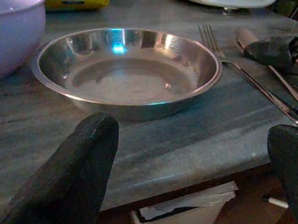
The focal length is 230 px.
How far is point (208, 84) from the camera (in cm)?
17.6
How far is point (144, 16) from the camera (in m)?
0.417
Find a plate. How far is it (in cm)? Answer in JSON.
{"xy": [127, 69], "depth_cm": 23.4}
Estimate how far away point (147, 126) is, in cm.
17.3
